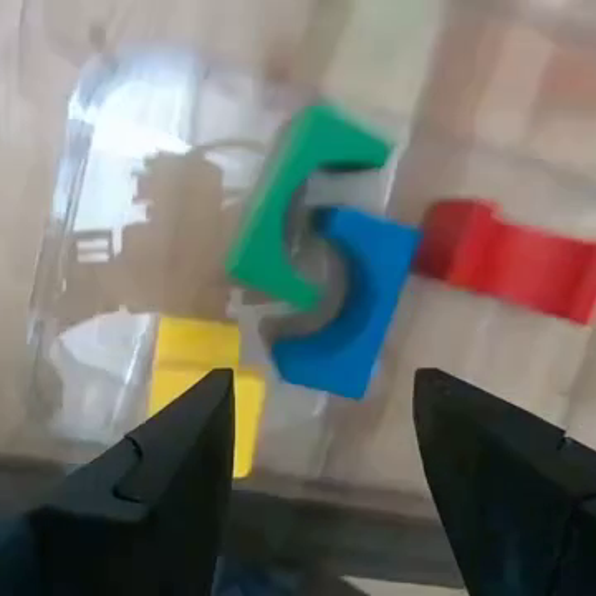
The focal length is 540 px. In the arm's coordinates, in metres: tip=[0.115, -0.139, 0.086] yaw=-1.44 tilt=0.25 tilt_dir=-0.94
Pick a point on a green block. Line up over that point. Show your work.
Green block: at (290, 189)
Where the gripper would land: (240, 296)
Error right in the image: about 0.010 m
Error up in the image: about 0.040 m
Image right, in the arm's axes = (cos(yaw), sin(yaw)) = (cos(-1.44), sin(-1.44)) = (0.130, -0.991)
Image up, in the arm's axes = (-sin(yaw), cos(yaw)) = (0.991, 0.130)
Move = error right * image right + error up * image up = 0.010 * (0.130, -0.991) + 0.040 * (0.991, 0.130) = (0.041, -0.005) m
Target = tip + move = (0.115, -0.139) + (0.041, -0.005) = (0.156, -0.144) m
Length of the move = sqrt(0.041^2 + (-0.005)^2) = 0.041 m
Lined up to begin with (within 0.02 m)? 0.041 >= 0.02, so no
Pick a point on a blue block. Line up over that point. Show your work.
Blue block: at (351, 307)
Where the gripper would land: (240, 296)
Error right in the image: about 0.038 m
Error up in the image: about -0.002 m
Image right, in the arm's axes = (cos(yaw), sin(yaw)) = (cos(-1.44), sin(-1.44)) = (0.130, -0.991)
Image up, in the arm's axes = (-sin(yaw), cos(yaw)) = (0.991, 0.130)
Move = error right * image right + error up * image up = 0.038 * (0.130, -0.991) + (-0.002) * (0.991, 0.130) = (0.003, -0.038) m
Target = tip + move = (0.115, -0.139) + (0.003, -0.038) = (0.118, -0.177) m
Length of the move = sqrt(0.003^2 + (-0.038)^2) = 0.038 m
Lined up to begin with (within 0.02 m)? 0.038 >= 0.02, so no
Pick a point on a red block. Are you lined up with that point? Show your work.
Red block: at (522, 262)
Where the gripper would land: (240, 296)
Error right in the image: about 0.099 m
Error up in the image: about 0.014 m
Image right, in the arm's axes = (cos(yaw), sin(yaw)) = (cos(-1.44), sin(-1.44)) = (0.130, -0.991)
Image up, in the arm's axes = (-sin(yaw), cos(yaw)) = (0.991, 0.130)
Move = error right * image right + error up * image up = 0.099 * (0.130, -0.991) + 0.014 * (0.991, 0.130) = (0.027, -0.096) m
Target = tip + move = (0.115, -0.139) + (0.027, -0.096) = (0.142, -0.235) m
Length of the move = sqrt(0.027^2 + (-0.096)^2) = 0.100 m
Lined up (within 0.02 m)? 0.100 >= 0.02, so no
